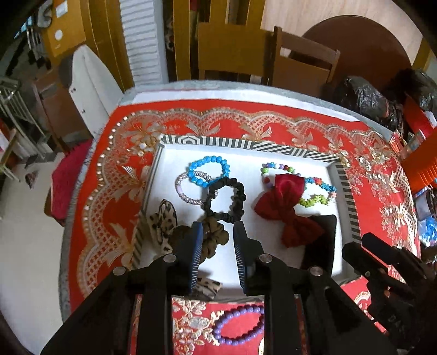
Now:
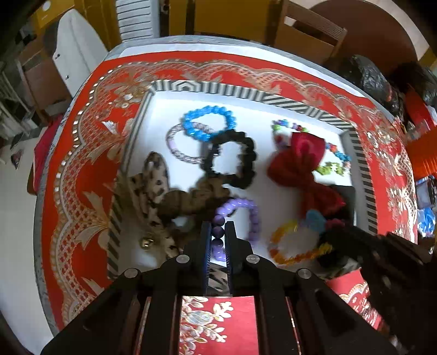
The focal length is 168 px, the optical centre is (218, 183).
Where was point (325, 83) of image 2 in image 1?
[316, 115]
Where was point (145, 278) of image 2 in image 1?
on the gripper
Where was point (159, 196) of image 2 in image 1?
[170, 230]
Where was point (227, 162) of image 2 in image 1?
[222, 203]
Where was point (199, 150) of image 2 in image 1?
[200, 194]
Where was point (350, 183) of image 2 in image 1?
[335, 211]
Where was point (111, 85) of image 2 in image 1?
[127, 132]
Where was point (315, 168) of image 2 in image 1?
[297, 203]
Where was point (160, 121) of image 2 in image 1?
[170, 170]
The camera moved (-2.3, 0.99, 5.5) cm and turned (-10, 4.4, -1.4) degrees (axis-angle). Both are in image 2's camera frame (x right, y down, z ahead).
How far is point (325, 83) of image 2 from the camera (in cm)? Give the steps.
In image 1: (316, 115)
Lens distortion: too large to triangulate
Depth ≈ 31.1 cm
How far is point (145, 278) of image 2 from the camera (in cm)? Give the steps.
In image 1: it moves with the camera, so can't triangulate
Depth ≈ 6.7 cm
